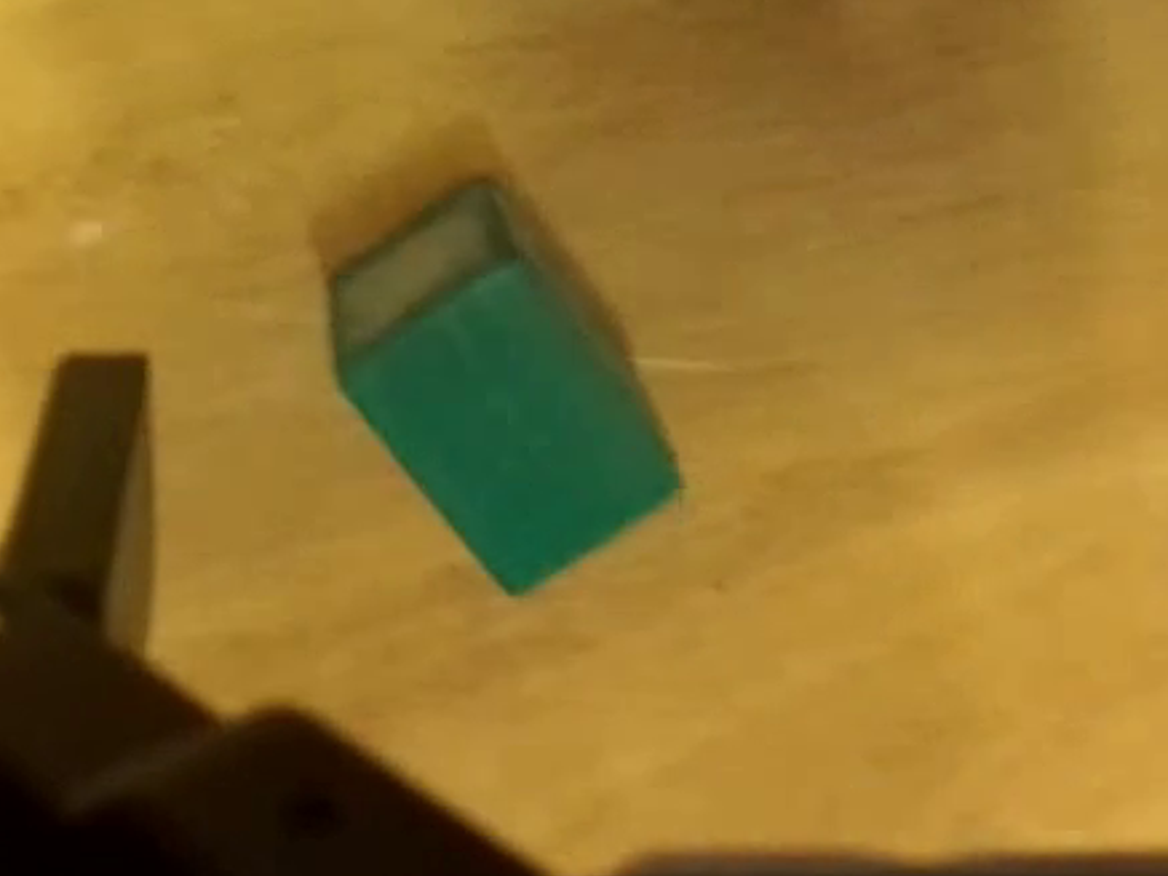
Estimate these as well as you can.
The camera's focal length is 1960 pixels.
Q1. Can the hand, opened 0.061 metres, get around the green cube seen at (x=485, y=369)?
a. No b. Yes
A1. b

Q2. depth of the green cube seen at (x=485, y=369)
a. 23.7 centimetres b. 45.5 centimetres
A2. a

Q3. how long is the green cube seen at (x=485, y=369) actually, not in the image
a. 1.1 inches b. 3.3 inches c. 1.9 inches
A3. c

